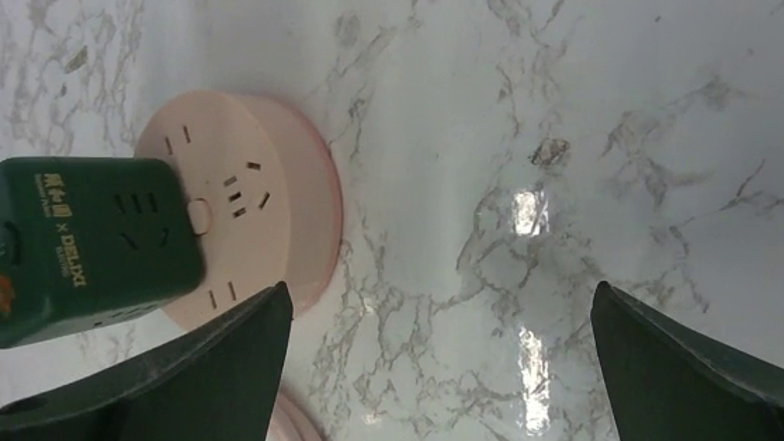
Q: how far in front of the tool tip is the dark green cube plug, along the approach
No need to be exact.
A: 4 cm
Q: How far across, left or right, is the dark green cube plug from the jaws? No need to be exact.
A: 12 cm to the left
